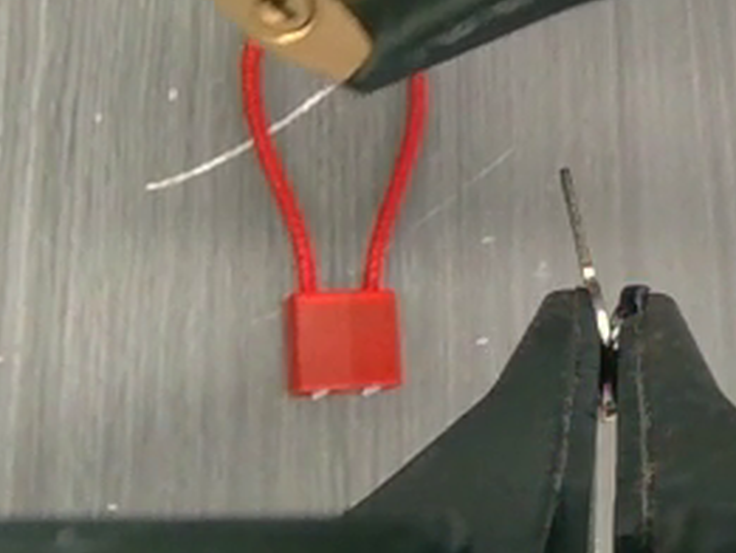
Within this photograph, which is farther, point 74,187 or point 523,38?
point 523,38

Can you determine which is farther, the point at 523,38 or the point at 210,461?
the point at 523,38

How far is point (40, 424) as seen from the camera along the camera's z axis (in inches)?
14.82

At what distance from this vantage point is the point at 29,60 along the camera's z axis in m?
0.388

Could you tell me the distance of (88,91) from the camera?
39.1 centimetres

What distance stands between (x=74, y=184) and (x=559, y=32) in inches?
6.89

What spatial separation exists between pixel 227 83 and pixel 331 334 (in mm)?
88

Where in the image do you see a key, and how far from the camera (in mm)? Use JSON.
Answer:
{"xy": [576, 224], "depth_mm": 425}

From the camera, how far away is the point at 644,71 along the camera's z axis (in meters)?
0.449

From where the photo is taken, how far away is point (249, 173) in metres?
0.402

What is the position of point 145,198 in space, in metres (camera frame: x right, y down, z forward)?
(-0.065, -0.024, 0.392)

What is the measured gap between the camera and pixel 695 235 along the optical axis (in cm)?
44.7

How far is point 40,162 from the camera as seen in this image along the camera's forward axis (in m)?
0.385

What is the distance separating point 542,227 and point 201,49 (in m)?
0.129

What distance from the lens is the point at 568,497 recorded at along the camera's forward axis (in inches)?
3.36

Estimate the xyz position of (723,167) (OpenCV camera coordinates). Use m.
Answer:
(0.137, -0.041, 0.454)

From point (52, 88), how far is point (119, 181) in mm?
34
